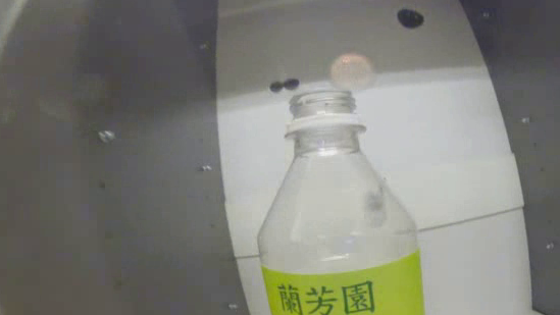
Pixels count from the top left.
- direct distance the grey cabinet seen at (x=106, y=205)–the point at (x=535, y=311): 50.1 cm.
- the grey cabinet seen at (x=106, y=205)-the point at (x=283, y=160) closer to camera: The grey cabinet seen at (x=106, y=205).
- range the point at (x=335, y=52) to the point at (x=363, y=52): 3.8 cm.
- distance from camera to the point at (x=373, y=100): 39.2 cm.
